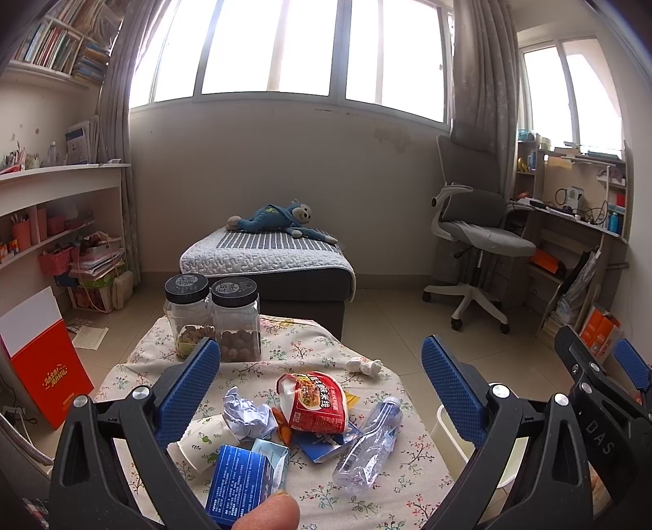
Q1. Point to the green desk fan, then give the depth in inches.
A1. not in view

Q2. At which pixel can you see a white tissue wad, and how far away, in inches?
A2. (365, 366), 18.5 inches

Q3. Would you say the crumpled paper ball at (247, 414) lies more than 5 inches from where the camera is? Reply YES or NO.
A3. YES

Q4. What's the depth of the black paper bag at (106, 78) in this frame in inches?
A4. black paper bag not visible

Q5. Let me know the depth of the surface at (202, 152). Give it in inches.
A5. around 44.1 inches

